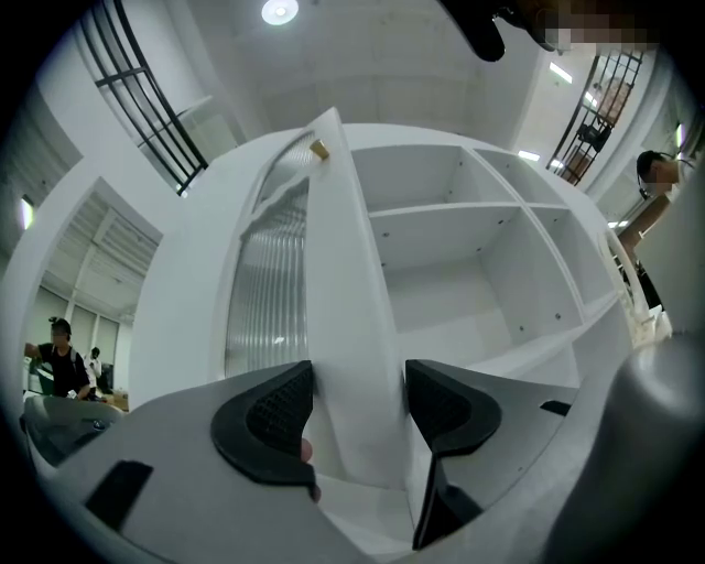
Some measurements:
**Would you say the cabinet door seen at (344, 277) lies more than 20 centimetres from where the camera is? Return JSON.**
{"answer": false}

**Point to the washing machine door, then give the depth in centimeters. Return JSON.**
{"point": null, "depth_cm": null}

